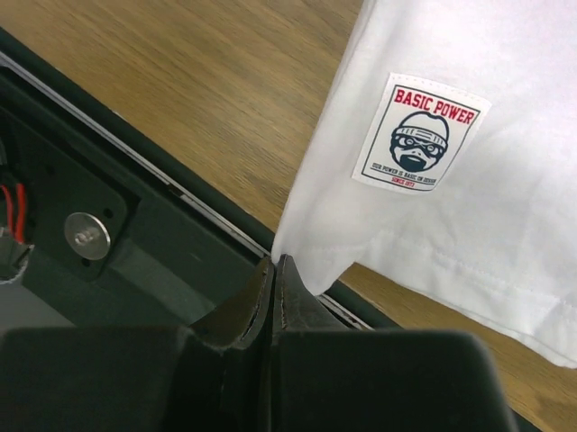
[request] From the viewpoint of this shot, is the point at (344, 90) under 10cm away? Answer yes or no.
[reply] no
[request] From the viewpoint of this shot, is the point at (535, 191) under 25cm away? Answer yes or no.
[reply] yes
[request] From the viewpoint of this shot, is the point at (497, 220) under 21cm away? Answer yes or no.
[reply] yes
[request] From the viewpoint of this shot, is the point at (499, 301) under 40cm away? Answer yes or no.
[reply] yes
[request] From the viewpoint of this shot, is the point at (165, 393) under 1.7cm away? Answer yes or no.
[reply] no
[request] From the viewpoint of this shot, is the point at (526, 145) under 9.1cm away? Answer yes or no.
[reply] no
